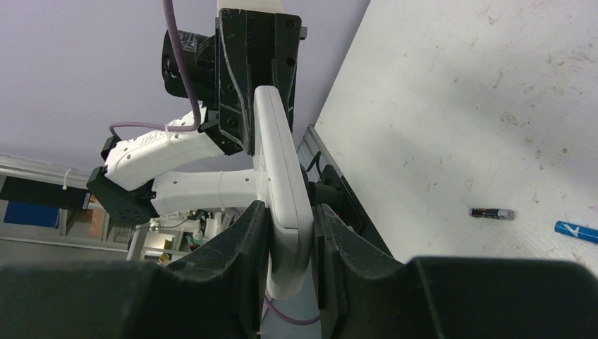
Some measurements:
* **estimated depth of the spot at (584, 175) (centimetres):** 25.0
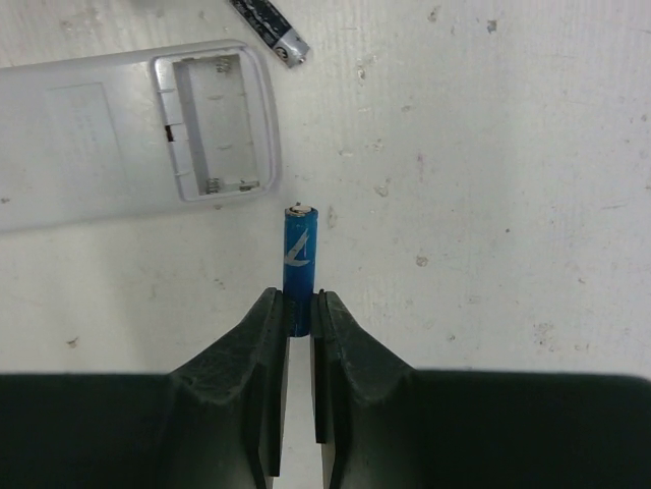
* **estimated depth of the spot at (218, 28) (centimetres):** 15.2
